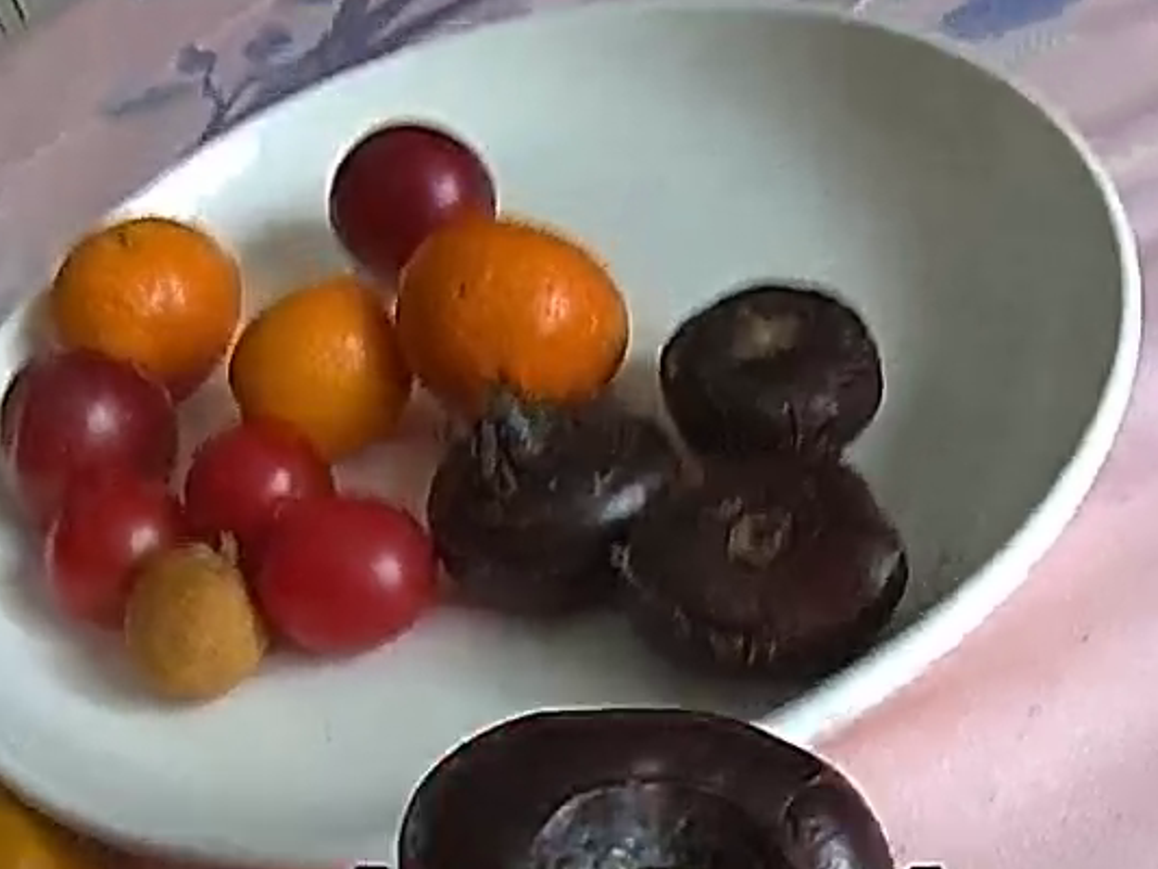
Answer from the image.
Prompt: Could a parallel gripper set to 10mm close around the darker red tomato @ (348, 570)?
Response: no

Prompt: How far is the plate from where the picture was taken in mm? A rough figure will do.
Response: 326

